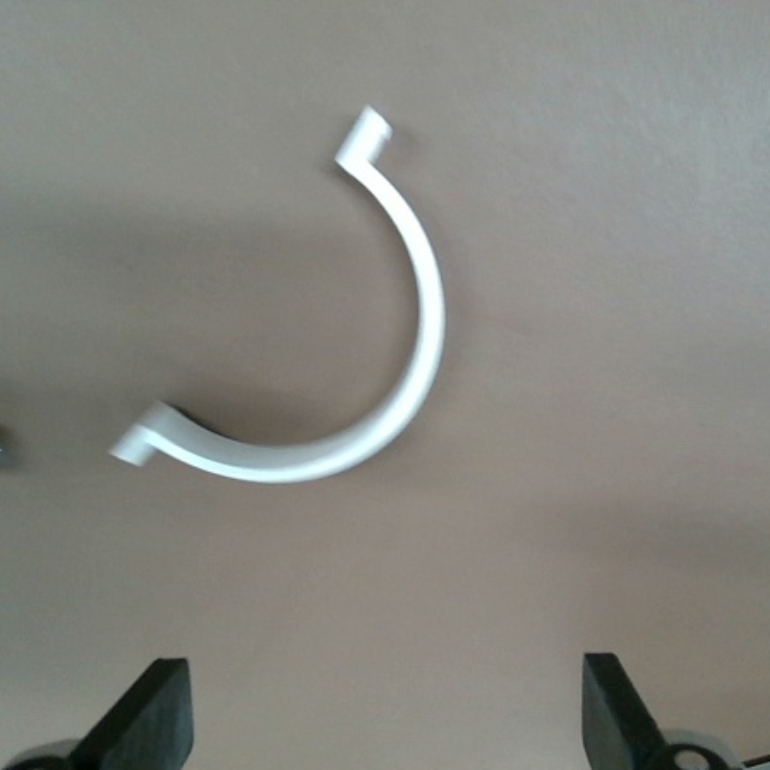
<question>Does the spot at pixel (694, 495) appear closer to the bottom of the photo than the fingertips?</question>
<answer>No.</answer>
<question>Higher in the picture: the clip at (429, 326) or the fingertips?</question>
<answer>In the picture, the clip at (429, 326) appears higher than the fingertips.</answer>
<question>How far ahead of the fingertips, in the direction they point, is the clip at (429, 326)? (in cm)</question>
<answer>Close to 14.5 cm.</answer>
